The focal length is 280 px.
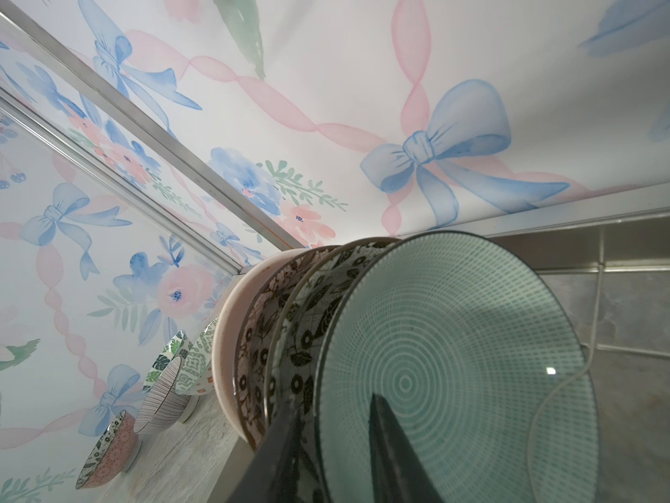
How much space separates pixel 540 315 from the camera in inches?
4.69

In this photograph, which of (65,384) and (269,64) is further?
(65,384)

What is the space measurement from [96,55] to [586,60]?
0.52m

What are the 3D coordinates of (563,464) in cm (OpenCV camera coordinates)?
(8.6, 7.5, 10.6)

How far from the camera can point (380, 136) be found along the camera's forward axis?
26.8 cm

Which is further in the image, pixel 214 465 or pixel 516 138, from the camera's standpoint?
pixel 214 465

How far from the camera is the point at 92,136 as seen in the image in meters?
0.57

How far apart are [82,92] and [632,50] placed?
1.075 feet

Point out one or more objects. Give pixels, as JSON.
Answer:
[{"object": "green dotted bowl", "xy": [454, 370]}]

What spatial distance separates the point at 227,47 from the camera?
0.887ft

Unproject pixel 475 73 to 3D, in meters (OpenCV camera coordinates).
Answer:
(0.096, -0.115, 0.193)

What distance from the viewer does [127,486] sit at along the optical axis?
0.47 metres

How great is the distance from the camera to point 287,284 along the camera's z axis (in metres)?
0.15

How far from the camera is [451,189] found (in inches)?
10.90

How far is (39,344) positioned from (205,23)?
27.78 inches

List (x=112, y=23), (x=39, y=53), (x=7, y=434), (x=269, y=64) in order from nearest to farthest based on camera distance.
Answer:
(x=39, y=53), (x=269, y=64), (x=112, y=23), (x=7, y=434)

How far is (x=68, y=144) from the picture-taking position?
0.63 m

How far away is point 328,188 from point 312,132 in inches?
3.02
